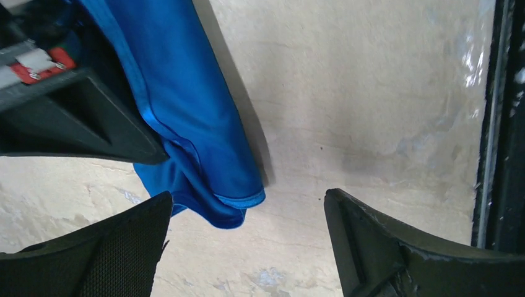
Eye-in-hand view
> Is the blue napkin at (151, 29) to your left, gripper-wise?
yes
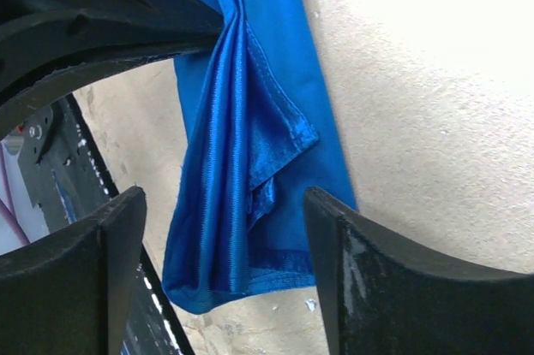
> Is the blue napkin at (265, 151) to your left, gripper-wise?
no
